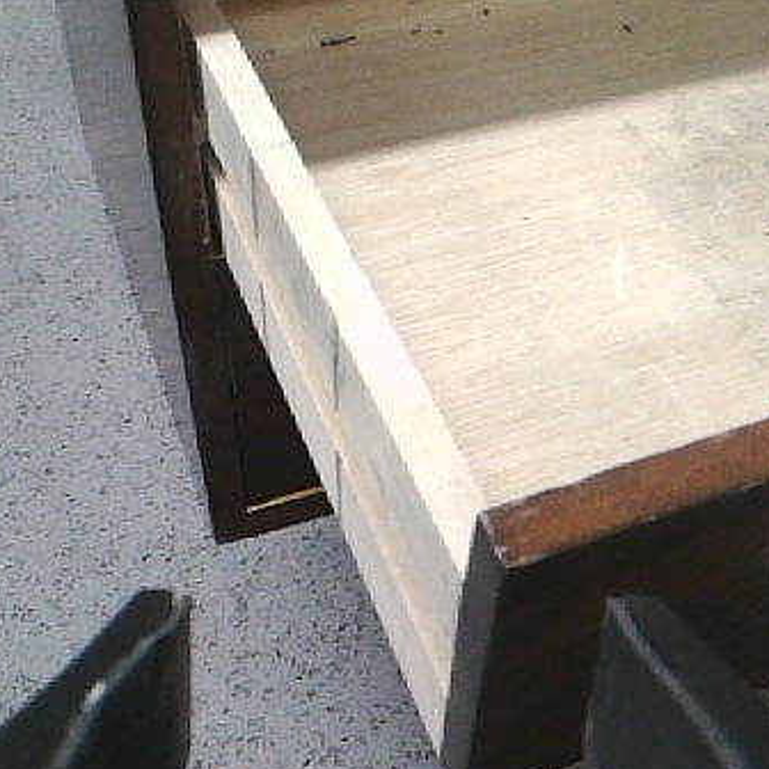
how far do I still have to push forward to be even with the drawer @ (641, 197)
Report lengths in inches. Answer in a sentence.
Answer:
The forward offset of the drawer @ (641, 197) from the gripper's fingertips along the gripper's pointing direction is 8.0 inches.
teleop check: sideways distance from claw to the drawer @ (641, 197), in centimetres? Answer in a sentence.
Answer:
The lateral move that lines the hand up with the drawer @ (641, 197) is 6.9 centimetres to the right.
